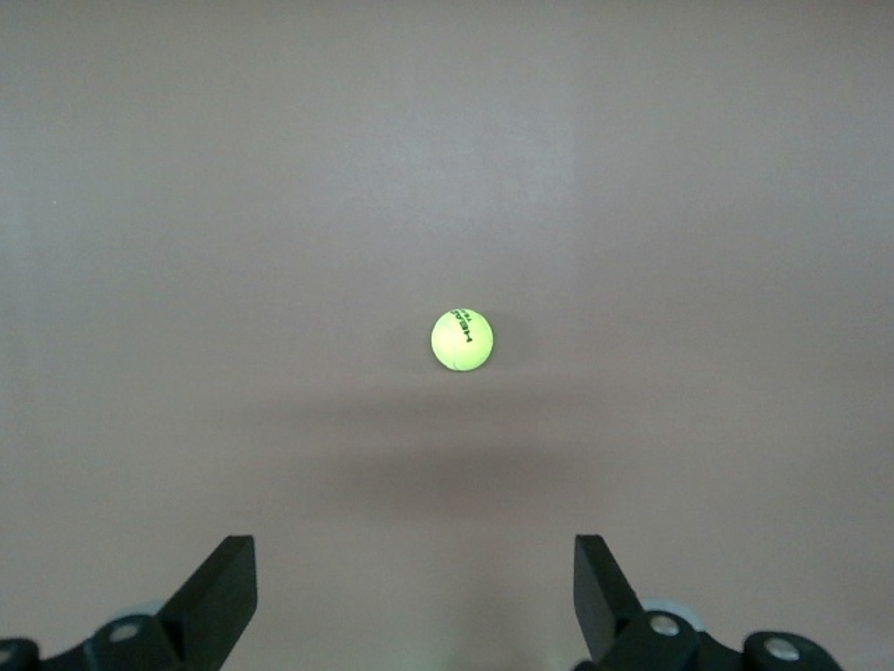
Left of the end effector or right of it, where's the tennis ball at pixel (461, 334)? right
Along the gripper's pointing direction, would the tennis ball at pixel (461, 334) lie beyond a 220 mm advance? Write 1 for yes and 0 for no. 1
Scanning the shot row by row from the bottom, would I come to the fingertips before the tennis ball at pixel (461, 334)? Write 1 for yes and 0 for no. 1
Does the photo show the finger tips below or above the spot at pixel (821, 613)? above
